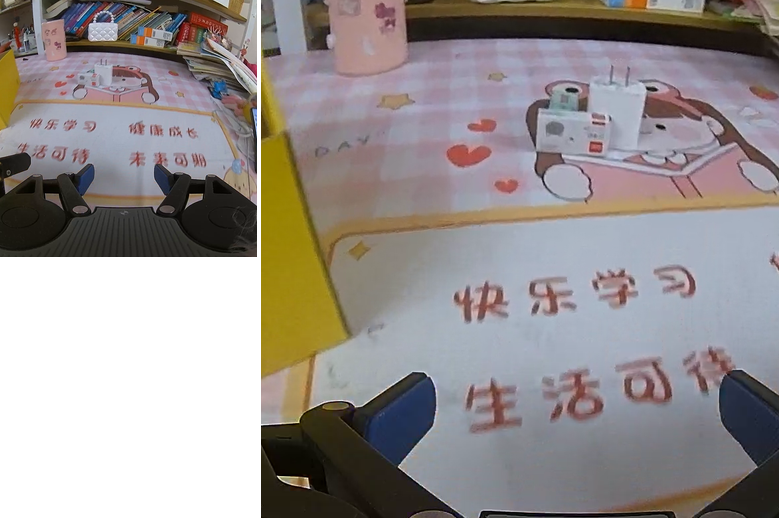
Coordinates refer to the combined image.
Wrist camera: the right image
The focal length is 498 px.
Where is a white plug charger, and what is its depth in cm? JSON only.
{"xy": [619, 113], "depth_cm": 37.4}
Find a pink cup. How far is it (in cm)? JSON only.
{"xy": [365, 0], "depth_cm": 41.5}
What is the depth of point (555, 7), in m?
0.577
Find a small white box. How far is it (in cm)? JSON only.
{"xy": [574, 132], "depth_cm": 36.7}
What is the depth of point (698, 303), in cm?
27.5
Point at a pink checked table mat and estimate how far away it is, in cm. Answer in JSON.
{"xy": [644, 225], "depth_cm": 32.1}
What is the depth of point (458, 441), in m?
0.200
